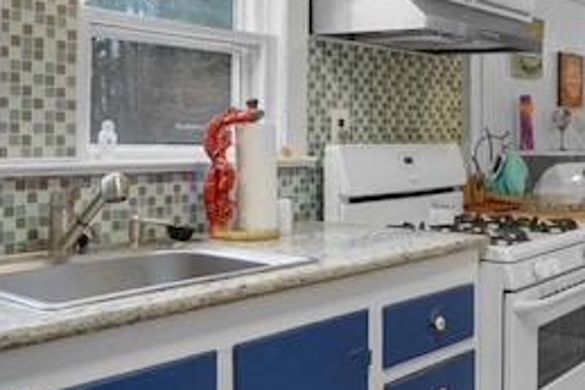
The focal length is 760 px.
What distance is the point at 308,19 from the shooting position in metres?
2.62

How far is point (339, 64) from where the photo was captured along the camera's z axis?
2749 mm

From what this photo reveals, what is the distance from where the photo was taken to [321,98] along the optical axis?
2.69 metres

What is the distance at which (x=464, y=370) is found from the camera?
82.5 inches

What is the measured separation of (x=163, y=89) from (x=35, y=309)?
1159mm

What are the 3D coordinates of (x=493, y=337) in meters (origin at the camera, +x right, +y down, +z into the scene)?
(0.57, 0.40, 2.15)

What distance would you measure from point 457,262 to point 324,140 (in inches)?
31.9

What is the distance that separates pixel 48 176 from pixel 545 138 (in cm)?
302

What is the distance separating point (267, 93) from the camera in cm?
256

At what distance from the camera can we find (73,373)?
1276mm

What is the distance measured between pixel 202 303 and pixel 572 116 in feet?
11.7

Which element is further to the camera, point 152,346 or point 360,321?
point 360,321

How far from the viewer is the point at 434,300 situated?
1.97m

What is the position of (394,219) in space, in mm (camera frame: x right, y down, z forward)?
(372, 85, 2740)

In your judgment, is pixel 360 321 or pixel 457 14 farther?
pixel 457 14

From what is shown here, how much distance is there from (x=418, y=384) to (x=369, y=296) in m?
0.31

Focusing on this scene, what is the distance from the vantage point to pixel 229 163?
223 centimetres

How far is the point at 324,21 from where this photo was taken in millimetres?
2583

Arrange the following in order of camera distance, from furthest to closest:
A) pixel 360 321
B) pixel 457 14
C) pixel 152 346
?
1. pixel 457 14
2. pixel 360 321
3. pixel 152 346

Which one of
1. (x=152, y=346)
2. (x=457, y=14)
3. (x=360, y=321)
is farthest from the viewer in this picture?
(x=457, y=14)

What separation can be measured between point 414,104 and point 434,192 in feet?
1.31

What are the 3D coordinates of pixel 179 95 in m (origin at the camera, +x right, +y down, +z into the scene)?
(-0.35, -0.32, 2.40)
